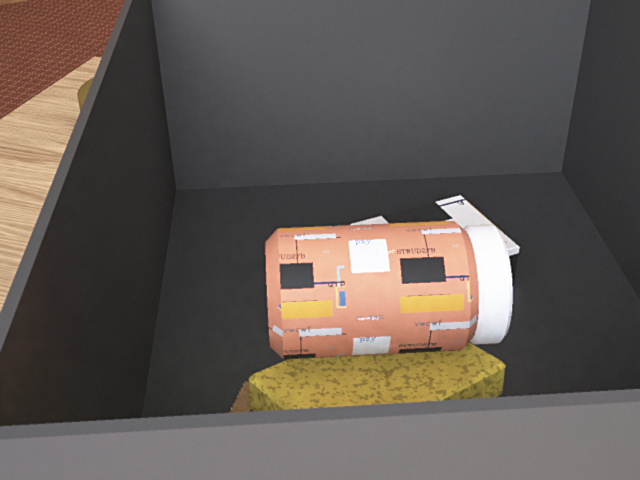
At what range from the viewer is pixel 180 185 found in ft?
2.019

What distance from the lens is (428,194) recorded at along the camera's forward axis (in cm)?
60.6

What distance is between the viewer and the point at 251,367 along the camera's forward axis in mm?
458

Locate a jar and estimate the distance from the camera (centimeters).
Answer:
(386, 288), 36.3 centimeters

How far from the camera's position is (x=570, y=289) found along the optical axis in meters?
0.511

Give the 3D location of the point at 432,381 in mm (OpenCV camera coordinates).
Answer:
(51, 64, 377)

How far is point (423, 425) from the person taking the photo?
8.03 inches

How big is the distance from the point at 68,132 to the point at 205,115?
0.587ft

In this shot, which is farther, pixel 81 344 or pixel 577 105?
pixel 577 105

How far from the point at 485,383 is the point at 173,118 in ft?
1.014

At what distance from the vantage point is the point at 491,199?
0.599 m

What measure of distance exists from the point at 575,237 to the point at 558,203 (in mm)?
43

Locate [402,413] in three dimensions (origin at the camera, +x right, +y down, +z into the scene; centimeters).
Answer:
(2.0, 4.2, 20.2)

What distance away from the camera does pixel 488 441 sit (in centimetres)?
20.9

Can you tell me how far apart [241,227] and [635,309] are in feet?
0.854

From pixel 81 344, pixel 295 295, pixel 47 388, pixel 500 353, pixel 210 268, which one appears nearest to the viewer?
pixel 47 388

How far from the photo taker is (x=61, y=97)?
2.504 ft

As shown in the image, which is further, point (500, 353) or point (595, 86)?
point (595, 86)
